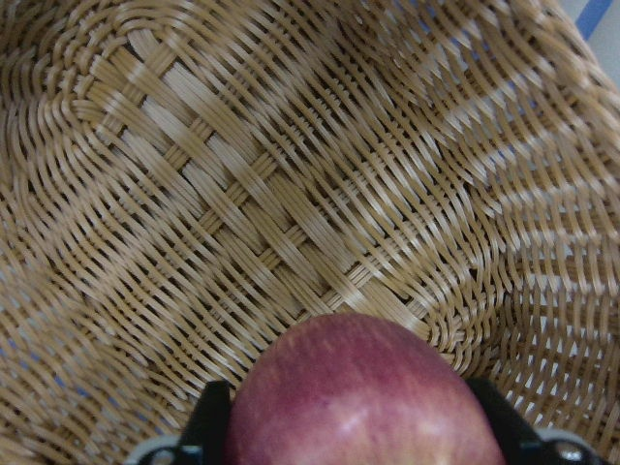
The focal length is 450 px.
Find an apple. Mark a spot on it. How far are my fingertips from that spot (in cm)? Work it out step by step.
Where the fingertips would meet: pixel (345, 394), depth ≈ 16.0 cm
Apple: pixel (347, 389), depth ≈ 11.4 cm
Ahead = object depth - fingertip depth = 11.4 - 16.0 = -4.6 cm
Right of the fingertips ≈ -0.3 cm
Down from the fingertips ≈ -1.8 cm
Straight-line distance = √(ahead² + right² + down²) = √((-4.6)² + (-0.3)² + (-1.8)²) = 4.9 cm
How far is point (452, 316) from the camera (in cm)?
22.1
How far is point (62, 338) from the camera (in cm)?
19.0
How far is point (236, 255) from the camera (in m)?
0.20
